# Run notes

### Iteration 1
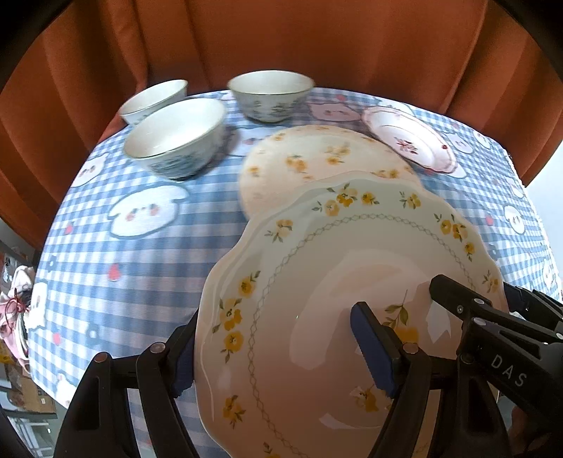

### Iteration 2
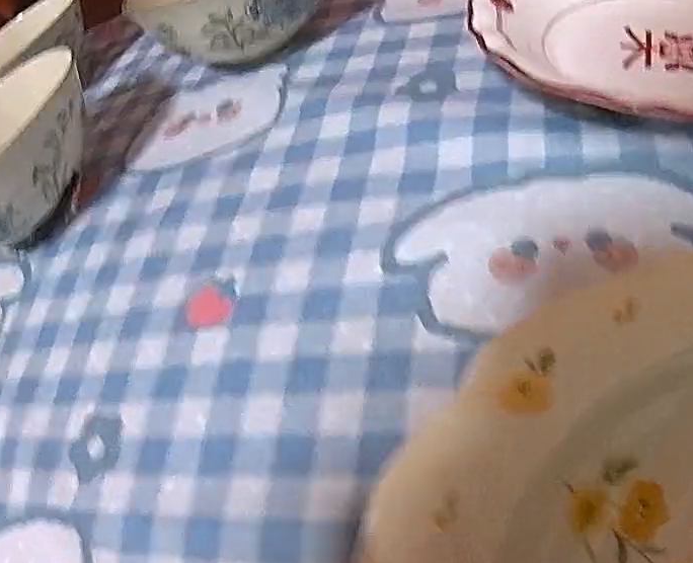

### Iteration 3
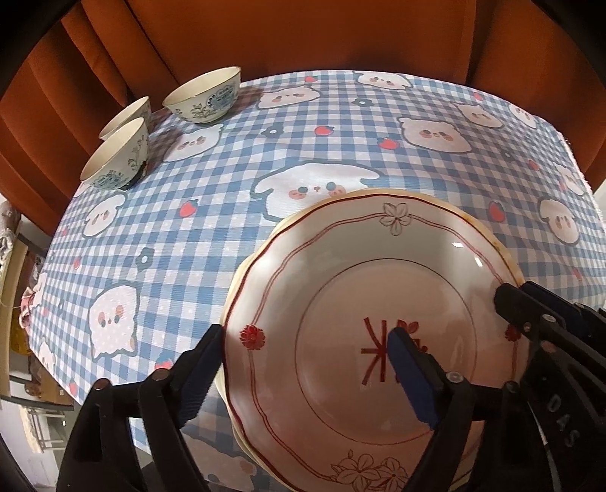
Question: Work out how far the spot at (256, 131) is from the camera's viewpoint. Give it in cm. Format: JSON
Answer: {"answer_cm": 26.6}

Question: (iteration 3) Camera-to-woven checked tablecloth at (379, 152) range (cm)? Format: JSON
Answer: {"answer_cm": 22.3}

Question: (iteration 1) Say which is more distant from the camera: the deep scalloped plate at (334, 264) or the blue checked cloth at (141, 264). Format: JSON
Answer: {"answer": "blue checked cloth"}

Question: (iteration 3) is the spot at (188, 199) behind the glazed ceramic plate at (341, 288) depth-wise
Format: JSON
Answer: {"answer": true}

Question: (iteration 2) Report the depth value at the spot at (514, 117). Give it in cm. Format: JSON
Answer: {"answer_cm": 26.0}

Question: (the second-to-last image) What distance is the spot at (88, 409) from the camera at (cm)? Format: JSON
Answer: {"answer_cm": 24.0}

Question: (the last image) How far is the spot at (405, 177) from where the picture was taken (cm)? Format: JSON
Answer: {"answer_cm": 19.7}

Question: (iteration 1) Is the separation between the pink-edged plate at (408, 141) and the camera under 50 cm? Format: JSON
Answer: {"answer": true}

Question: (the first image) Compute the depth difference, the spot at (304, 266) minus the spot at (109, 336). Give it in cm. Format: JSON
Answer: {"answer_cm": -3.3}

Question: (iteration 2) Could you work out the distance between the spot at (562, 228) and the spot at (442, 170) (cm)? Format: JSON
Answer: {"answer_cm": 5.9}

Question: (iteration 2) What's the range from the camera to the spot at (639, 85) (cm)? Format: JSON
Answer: {"answer_cm": 24.6}

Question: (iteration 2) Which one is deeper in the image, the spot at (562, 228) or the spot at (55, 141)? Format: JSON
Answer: {"answer": "spot at (55, 141)"}

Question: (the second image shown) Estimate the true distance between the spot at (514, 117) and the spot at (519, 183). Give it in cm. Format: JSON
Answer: {"answer_cm": 4.3}

